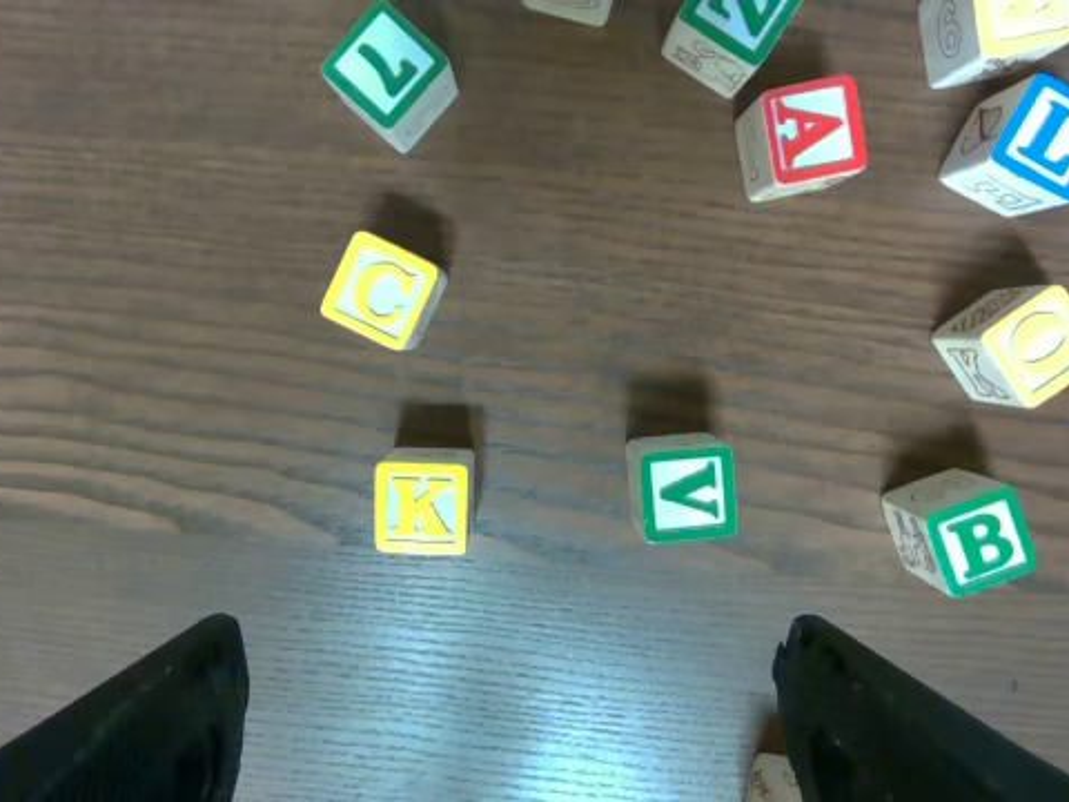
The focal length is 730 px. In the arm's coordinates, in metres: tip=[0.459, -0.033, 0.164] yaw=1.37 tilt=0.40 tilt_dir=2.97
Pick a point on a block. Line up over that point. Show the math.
Block: pixel (1038, 134)
Where the gripper would land: (509, 466)
Gap right in the picture ≈ 0.161 m
Gap up in the picture ≈ 0.110 m
Picture right, in the arm's axes = (cos(yaw), sin(yaw)) = (cos(1.37), sin(1.37)) = (0.199, 0.980)
Picture up, in the arm's axes = (-sin(yaw), cos(yaw)) = (-0.980, 0.199)
Move = gap right * picture right + gap up * picture up = 0.161 * (0.199, 0.980) + 0.110 * (-0.980, 0.199) = (-0.076, 0.180) m
Target = tip + move = (0.459, -0.033) + (-0.076, 0.180) = (0.383, 0.147) m
Length of the move = sqrt((-0.076)^2 + 0.180^2) = 0.195 m
Lined up before moving (within 0.02 m)? 0.195 >= 0.02, so no
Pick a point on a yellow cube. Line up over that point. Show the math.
Yellow cube: pixel (384, 292)
Where the gripper would land: (509, 466)
Gap right in the picture ≈ -0.041 m
Gap up in the picture ≈ 0.060 m
Picture right, in the arm's axes = (cos(yaw), sin(yaw)) = (cos(1.37), sin(1.37)) = (0.199, 0.980)
Picture up, in the arm's axes = (-sin(yaw), cos(yaw)) = (-0.980, 0.199)
Move = gap right * picture right + gap up * picture up = -0.041 * (0.199, 0.980) + 0.060 * (-0.980, 0.199) = (-0.067, -0.028) m
Target = tip + move = (0.459, -0.033) + (-0.067, -0.028) = (0.392, -0.061) m
Length of the move = sqrt((-0.067)^2 + (-0.028)^2) = 0.073 m
Lined up before moving (within 0.02 m)? 0.073 >= 0.02, so no
